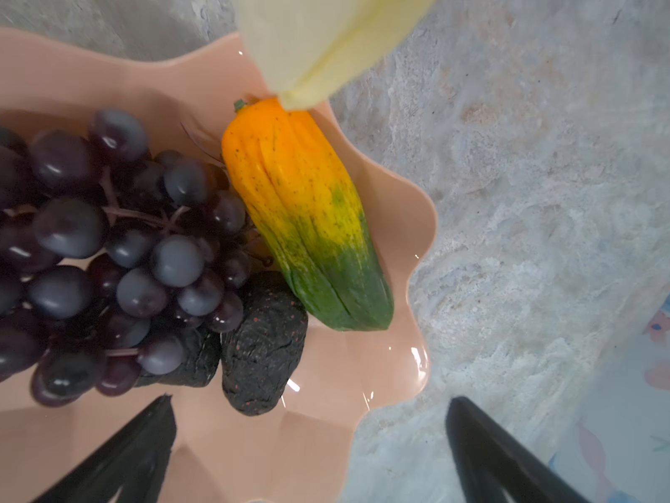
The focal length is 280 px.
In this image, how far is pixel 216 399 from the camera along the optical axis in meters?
0.192

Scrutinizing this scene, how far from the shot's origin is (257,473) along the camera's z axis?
183 millimetres

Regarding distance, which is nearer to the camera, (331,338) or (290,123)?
(290,123)

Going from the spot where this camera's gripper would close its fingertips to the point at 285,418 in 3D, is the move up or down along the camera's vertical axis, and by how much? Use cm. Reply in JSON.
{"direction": "down", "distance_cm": 6.2}

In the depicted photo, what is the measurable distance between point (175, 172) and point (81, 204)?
0.100 feet

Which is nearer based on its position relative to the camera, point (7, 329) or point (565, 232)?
point (7, 329)

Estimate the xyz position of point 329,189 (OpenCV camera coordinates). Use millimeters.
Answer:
(-3, -24, 119)

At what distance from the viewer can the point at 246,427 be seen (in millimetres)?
195

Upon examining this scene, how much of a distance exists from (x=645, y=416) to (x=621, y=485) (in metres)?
0.083

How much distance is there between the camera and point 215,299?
11.7cm

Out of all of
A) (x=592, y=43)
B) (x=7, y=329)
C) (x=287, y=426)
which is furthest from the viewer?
(x=592, y=43)

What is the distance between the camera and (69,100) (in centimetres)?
9.8

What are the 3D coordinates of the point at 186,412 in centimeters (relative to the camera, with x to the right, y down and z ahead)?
(-10.0, 10.0, 18.1)

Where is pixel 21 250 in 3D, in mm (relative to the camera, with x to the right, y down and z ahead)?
(-99, 0, 82)

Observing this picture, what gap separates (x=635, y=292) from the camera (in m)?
0.364

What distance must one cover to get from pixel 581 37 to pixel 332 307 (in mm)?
283

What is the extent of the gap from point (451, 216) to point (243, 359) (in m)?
0.189

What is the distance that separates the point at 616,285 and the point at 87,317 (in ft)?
1.581

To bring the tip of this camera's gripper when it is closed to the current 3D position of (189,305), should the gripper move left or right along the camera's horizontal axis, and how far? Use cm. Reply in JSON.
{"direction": "left", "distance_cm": 5.3}

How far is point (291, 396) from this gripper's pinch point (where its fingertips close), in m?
0.123

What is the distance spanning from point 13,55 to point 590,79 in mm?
366

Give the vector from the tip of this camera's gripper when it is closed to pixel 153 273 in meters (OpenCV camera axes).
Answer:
(-0.061, -0.043, 0.004)

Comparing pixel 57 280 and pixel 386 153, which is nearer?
pixel 57 280

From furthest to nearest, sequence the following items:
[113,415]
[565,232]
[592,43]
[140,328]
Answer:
[565,232], [592,43], [113,415], [140,328]

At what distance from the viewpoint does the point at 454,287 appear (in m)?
0.263

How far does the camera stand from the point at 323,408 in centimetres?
19.8

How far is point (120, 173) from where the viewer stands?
0.097 meters
